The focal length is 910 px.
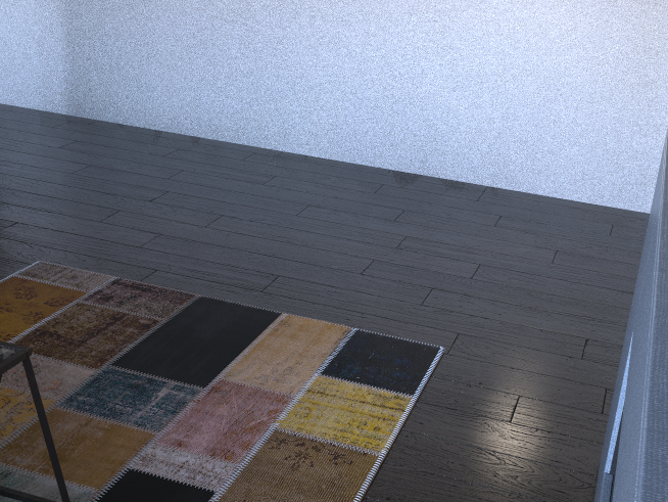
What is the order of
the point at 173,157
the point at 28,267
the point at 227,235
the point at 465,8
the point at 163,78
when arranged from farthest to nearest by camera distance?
the point at 163,78
the point at 173,157
the point at 465,8
the point at 227,235
the point at 28,267

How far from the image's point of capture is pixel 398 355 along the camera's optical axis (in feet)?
8.61

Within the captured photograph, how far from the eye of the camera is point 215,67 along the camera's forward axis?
458cm

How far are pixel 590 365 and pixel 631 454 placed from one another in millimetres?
1846

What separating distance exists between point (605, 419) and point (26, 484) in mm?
1434

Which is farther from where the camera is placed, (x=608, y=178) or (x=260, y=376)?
(x=608, y=178)

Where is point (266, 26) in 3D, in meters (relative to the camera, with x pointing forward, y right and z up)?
(4.42, -0.32, 1.08)

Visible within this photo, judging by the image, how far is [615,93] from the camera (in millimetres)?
3941

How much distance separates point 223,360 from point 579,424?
0.99 metres

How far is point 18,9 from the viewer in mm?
4866

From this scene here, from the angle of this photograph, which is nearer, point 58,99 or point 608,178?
point 608,178

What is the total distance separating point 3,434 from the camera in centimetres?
216

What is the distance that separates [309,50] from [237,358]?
222 cm

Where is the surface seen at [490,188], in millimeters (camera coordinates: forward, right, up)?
(4250, 742, 295)

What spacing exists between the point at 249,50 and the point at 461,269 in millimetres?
1813

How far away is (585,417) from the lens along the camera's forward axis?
2375mm

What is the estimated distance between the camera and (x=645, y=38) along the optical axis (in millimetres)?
3823

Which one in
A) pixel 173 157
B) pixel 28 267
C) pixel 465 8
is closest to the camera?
pixel 28 267

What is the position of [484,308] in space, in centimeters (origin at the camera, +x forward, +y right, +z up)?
(299, 50, -19)

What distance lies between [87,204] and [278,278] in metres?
1.01

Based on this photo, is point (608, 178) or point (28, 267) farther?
point (608, 178)

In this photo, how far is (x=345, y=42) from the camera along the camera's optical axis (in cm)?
430

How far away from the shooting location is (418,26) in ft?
13.6
